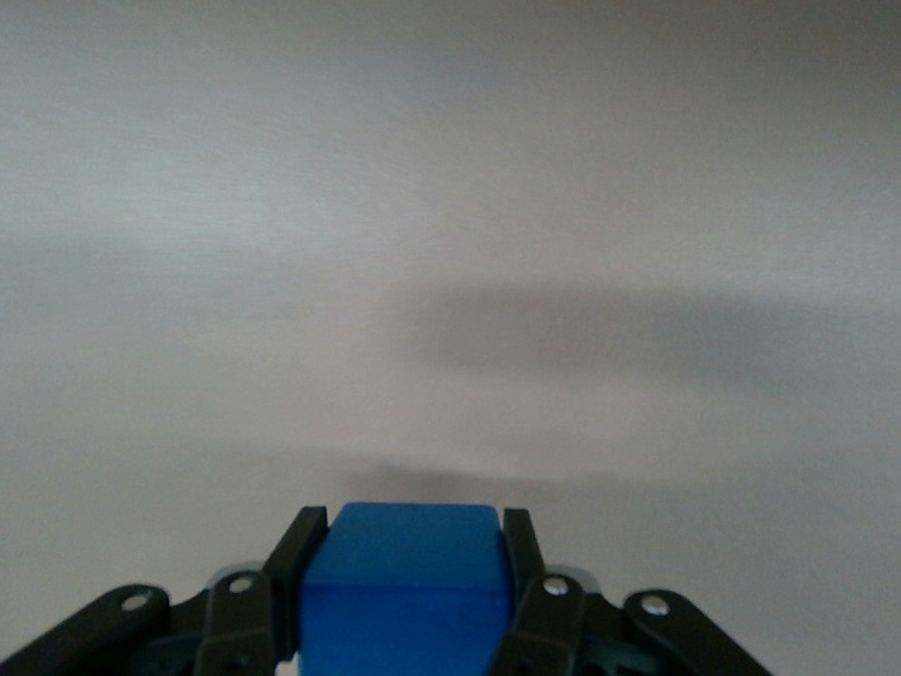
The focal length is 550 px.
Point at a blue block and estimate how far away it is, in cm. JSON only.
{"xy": [406, 599], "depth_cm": 11.7}
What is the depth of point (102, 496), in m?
0.202
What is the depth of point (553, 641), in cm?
9.3
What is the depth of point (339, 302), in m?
0.187
